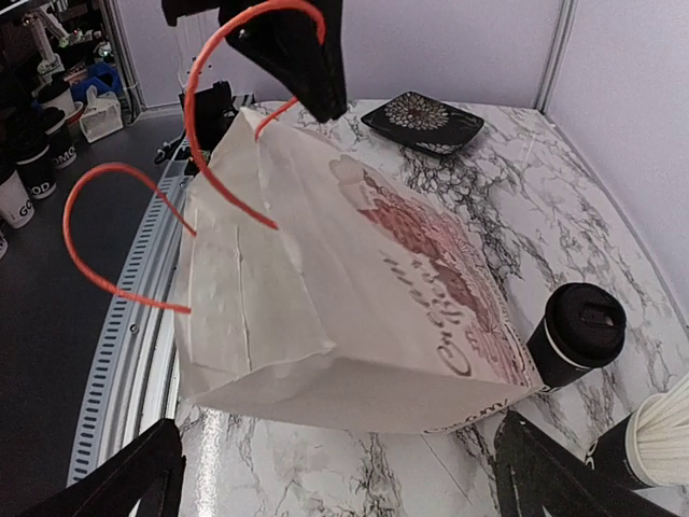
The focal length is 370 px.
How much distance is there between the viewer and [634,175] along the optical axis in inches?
20.77

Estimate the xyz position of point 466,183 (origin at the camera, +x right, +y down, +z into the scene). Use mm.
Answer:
(218, -120, 585)

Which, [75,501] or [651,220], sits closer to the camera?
[75,501]

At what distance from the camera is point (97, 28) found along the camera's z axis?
0.916 metres

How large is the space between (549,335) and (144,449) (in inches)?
12.64

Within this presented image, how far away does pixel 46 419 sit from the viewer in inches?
12.65

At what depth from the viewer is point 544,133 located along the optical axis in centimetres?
71.7

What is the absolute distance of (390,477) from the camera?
0.305m

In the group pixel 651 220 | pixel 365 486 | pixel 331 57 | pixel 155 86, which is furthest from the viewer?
pixel 155 86

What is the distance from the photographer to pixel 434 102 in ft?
2.411

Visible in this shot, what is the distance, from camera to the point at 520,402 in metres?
0.347

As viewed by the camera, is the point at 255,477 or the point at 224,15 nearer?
the point at 224,15

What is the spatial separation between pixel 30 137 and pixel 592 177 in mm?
1111

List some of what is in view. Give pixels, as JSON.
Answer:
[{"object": "bag", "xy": [377, 280]}]

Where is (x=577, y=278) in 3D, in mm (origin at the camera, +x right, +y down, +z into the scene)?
(346, 32, 454)

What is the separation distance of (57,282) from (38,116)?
420 mm

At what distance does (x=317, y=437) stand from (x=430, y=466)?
4.48 inches

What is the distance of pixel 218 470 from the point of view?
30.7 cm
